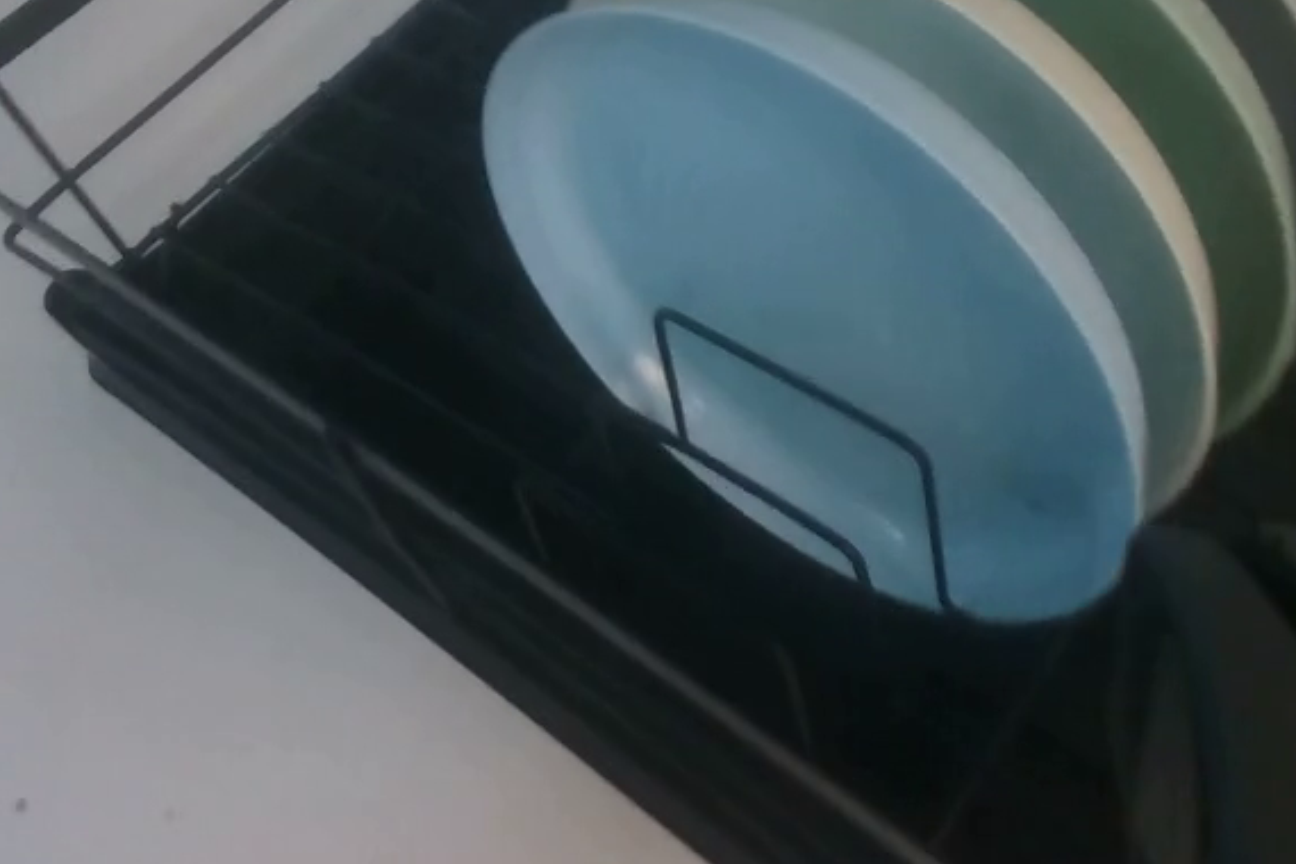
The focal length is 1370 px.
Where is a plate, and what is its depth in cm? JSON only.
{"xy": [719, 162], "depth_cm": 32.2}
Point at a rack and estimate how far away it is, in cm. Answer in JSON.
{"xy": [330, 326], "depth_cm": 46.6}
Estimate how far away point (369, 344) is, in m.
0.459
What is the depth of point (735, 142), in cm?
31.3
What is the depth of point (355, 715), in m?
0.415
